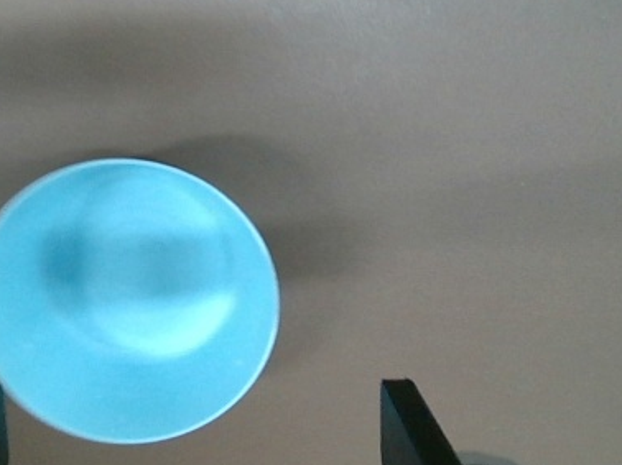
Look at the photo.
<question>find the forward offset of the blue bowl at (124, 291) from the fingertips along the tool axis</question>
<answer>13.6cm.</answer>
<question>Is the target, the blue bowl, left or right of where the fingers are?</question>
<answer>Left.</answer>
